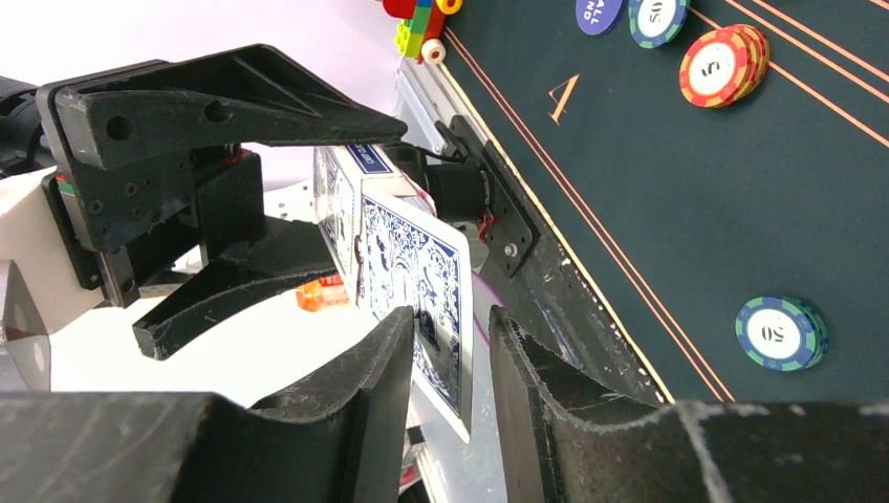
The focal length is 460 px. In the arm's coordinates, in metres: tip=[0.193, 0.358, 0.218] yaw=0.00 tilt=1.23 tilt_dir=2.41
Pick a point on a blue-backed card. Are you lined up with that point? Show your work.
Blue-backed card: at (415, 266)
Going straight down, the gripper lands at: (795, 285)
Offset right in the image ≈ -0.003 m
Offset up in the image ≈ 0.024 m
Image right, in the arm's axes = (cos(yaw), sin(yaw)) = (cos(0.00), sin(0.00)) = (1.000, 0.000)
Image up, in the arm's axes = (-sin(yaw), cos(yaw)) = (0.000, 1.000)
Move = offset right * image right + offset up * image up = -0.003 * (1.000, 0.000) + 0.024 * (0.000, 1.000) = (-0.003, 0.024) m
Target = tip + move = (0.193, 0.358) + (-0.003, 0.024) = (0.190, 0.382) m
Length of the move = sqrt((-0.003)^2 + 0.024^2) = 0.024 m
Lined up (within 0.02 m)? 0.024 >= 0.02, so no
